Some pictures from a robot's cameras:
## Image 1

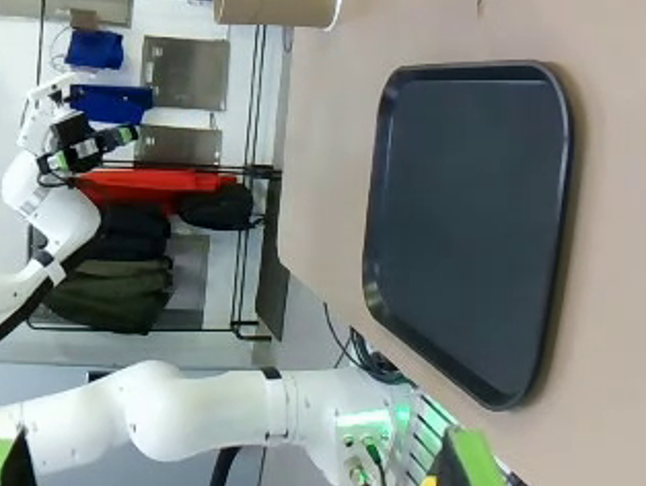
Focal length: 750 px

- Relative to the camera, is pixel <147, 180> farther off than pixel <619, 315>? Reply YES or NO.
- YES
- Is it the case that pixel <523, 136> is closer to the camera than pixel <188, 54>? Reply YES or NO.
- YES
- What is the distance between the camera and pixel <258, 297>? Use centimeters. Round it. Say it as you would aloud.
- Four hundred fifty-two centimetres
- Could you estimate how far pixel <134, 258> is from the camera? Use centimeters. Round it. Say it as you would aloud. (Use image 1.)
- Four hundred six centimetres
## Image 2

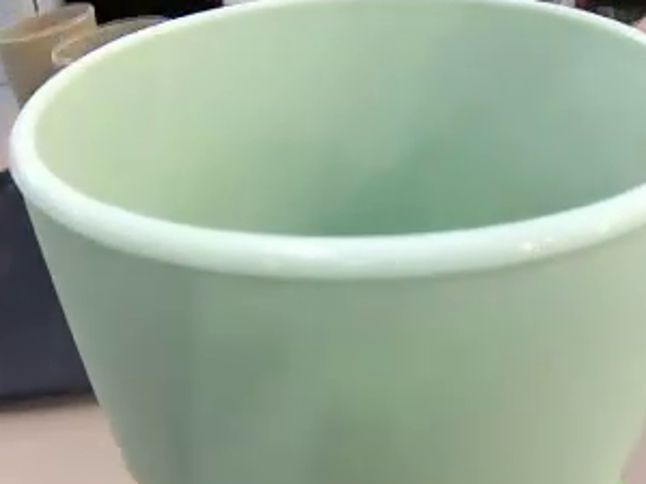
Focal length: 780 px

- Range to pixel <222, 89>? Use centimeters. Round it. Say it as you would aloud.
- Twelve centimetres
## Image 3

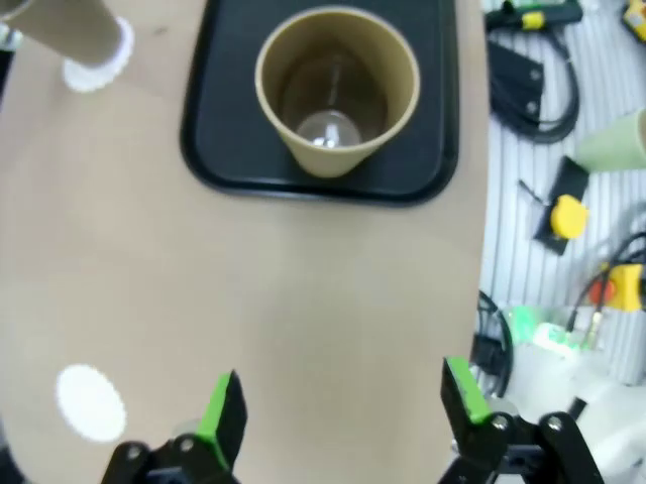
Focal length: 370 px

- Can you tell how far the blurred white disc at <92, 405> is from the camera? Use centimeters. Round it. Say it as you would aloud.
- Thirty-four centimetres
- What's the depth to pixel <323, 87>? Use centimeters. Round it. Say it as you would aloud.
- Thirty centimetres
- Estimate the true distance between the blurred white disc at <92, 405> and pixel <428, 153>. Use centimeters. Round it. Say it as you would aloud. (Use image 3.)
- Forty-six centimetres
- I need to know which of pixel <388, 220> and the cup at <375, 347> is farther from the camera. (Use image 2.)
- Pixel <388, 220>
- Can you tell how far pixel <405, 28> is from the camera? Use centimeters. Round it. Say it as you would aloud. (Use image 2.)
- Twelve centimetres
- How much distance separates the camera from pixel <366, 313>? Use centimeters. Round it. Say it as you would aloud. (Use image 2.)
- Six centimetres
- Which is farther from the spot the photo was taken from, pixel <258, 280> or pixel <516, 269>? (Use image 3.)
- Pixel <516, 269>
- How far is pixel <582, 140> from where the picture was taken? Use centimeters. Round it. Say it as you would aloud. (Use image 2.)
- Eleven centimetres
